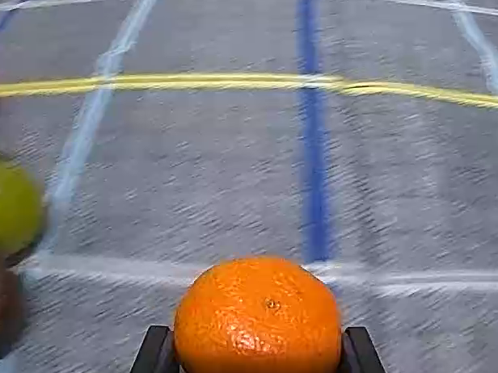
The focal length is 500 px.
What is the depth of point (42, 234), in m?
0.179
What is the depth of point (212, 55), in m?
0.253
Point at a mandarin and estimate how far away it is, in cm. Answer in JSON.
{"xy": [259, 335], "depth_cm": 10.0}
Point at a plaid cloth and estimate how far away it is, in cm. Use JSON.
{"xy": [421, 165], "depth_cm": 19.7}
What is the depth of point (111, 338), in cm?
15.1
